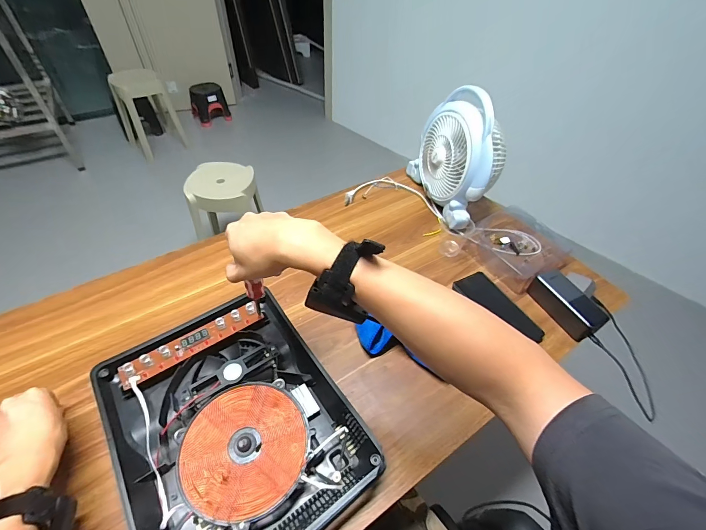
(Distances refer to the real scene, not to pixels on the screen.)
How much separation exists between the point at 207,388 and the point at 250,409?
7.6 cm

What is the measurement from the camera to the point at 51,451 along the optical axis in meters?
0.38

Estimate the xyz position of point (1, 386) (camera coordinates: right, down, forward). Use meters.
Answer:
(-0.544, 0.188, 0.527)

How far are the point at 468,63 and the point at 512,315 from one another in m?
1.25

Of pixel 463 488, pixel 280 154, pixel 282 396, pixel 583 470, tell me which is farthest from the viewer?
pixel 280 154

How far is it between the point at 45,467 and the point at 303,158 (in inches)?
87.80

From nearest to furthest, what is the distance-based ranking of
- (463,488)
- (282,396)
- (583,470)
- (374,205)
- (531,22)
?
1. (583,470)
2. (282,396)
3. (463,488)
4. (374,205)
5. (531,22)

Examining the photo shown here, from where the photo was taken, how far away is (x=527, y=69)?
116.2cm

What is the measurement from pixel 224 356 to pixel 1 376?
0.35 meters

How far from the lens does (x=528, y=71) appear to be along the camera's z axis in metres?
1.16

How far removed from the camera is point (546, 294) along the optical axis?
2.124 feet

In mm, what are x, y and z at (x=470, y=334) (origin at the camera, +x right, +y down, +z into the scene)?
(101, 60, 295)

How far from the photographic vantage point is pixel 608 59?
77.4 cm

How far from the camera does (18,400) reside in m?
0.41

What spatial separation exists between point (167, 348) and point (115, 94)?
7.450 feet

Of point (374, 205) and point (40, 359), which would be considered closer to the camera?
point (40, 359)

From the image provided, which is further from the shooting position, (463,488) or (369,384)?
(463,488)

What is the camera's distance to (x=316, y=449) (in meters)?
0.44

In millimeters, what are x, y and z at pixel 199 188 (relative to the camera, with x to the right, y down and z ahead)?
(-594, -294, 1315)

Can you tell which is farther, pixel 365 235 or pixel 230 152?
pixel 230 152

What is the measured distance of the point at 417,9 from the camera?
1.66 metres

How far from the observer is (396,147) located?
2177 mm

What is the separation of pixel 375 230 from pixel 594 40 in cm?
69.1
